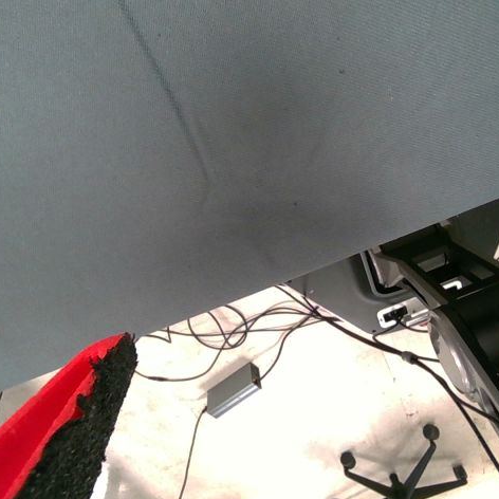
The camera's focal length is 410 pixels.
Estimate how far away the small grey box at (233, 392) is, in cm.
142.7
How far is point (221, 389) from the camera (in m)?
1.47
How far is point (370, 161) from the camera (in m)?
0.20
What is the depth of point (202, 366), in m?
1.44
